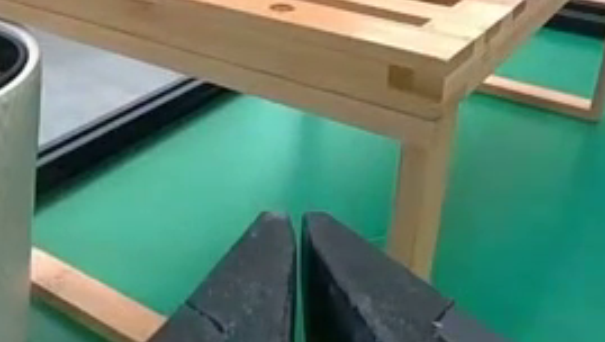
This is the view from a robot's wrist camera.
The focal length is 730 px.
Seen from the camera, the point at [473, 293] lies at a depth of 0.38 m.
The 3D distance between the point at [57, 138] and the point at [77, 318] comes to 0.17 m.
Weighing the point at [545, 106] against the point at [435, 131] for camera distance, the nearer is the point at [435, 131].
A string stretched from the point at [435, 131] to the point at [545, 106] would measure 0.40 m.
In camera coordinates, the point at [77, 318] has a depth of 0.34 m.
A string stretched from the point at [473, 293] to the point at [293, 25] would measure 0.22 m.
